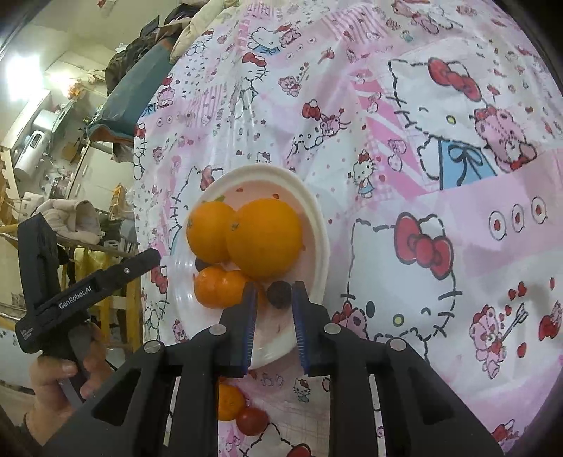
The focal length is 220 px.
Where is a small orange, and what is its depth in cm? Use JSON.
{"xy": [228, 400], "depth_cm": 15.4}
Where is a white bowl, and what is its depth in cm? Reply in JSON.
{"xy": [322, 228], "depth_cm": 14.9}
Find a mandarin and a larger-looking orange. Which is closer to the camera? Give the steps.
Mandarin: pixel (221, 287), depth ≈ 18.1 cm
Larger-looking orange: pixel (264, 238), depth ≈ 15.3 cm
Comparison: 15.3 < 18.1
Answer: larger-looking orange
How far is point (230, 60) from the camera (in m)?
0.32
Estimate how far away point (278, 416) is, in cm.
14.7
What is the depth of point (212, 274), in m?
0.20
